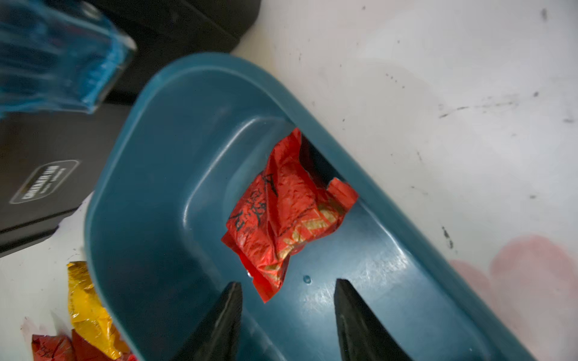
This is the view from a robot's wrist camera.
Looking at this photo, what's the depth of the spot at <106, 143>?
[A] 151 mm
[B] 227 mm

A

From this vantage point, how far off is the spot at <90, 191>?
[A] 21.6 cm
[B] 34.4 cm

A

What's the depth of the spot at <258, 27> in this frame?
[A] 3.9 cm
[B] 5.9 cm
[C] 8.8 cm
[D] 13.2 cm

D

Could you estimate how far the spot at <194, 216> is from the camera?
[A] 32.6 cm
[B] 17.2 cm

B

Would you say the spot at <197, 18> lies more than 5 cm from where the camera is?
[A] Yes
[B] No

A

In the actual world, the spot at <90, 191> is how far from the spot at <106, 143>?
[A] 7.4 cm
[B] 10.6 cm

B

